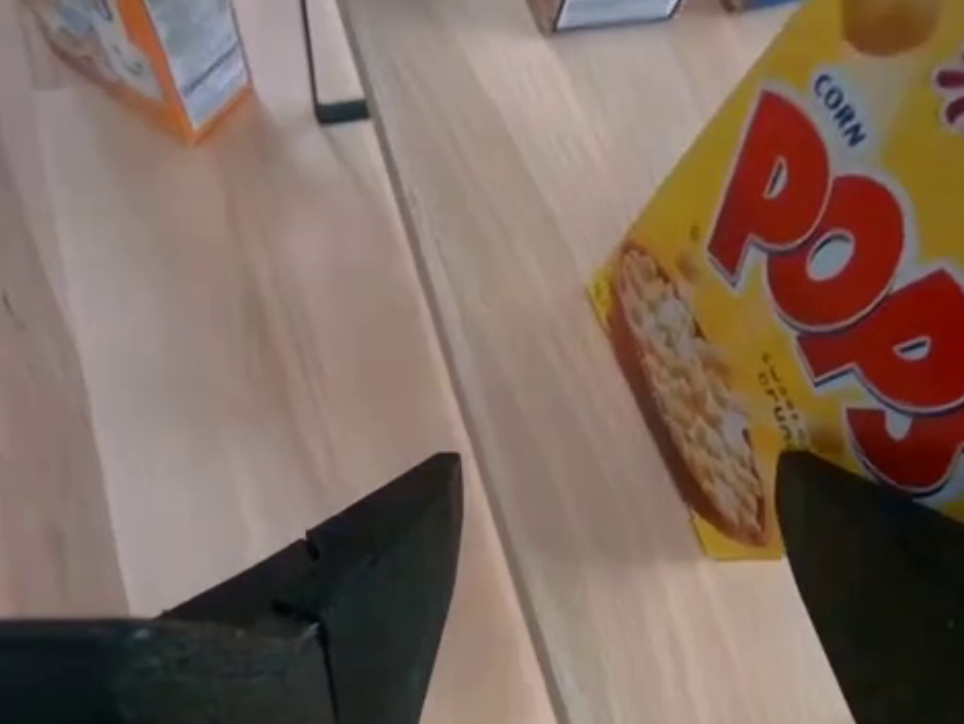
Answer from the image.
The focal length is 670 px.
the yellow cereal box at (x=901, y=290) lateral displacement: 31 mm right.
